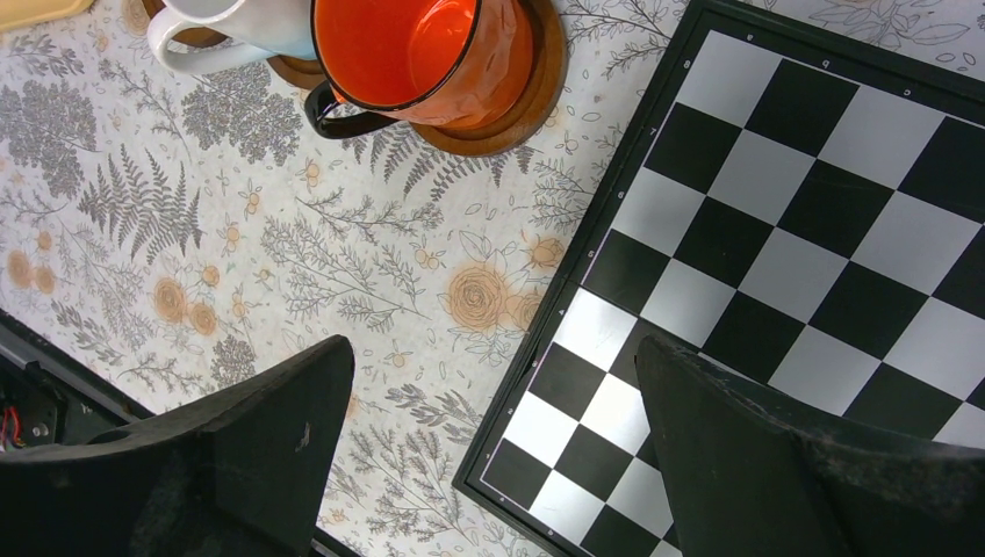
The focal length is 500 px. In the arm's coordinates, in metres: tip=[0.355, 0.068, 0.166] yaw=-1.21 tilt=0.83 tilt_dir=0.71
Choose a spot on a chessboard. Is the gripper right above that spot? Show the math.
Chessboard: pixel (813, 210)
Going straight down, the gripper lands at: (588, 290)
Error right in the image ≈ 0.107 m
Error up in the image ≈ 0.042 m
Image right, in the arm's axes = (cos(yaw), sin(yaw)) = (cos(-1.21), sin(-1.21)) = (0.353, -0.936)
Image up, in the arm's axes = (-sin(yaw), cos(yaw)) = (0.936, 0.353)
Move = error right * image right + error up * image up = 0.107 * (0.353, -0.936) + 0.042 * (0.936, 0.353) = (0.077, -0.085) m
New position = tip + move = (0.355, 0.068) + (0.077, -0.085) = (0.432, -0.017) m
Distance to move = sqrt(0.077^2 + (-0.085)^2) = 0.115 m
Lined up (within 0.02 m)? 0.115 >= 0.02, so no
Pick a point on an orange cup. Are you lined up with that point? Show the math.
Orange cup: pixel (418, 52)
Going straight down, the gripper lands at: (588, 290)
Error right in the image ≈ -0.103 m
Error up in the image ≈ 0.140 m
Image right, in the arm's axes = (cos(yaw), sin(yaw)) = (cos(-1.21), sin(-1.21)) = (0.353, -0.936)
Image up, in the arm's axes = (-sin(yaw), cos(yaw)) = (0.936, 0.353)
Move = error right * image right + error up * image up = -0.103 * (0.353, -0.936) + 0.140 * (0.936, 0.353) = (0.095, 0.146) m
New position = tip + move = (0.355, 0.068) + (0.095, 0.146) = (0.450, 0.214) m
Distance to move = sqrt(0.095^2 + 0.146^2) = 0.174 m
Lined up (within 0.02 m)? 0.174 >= 0.02, so no
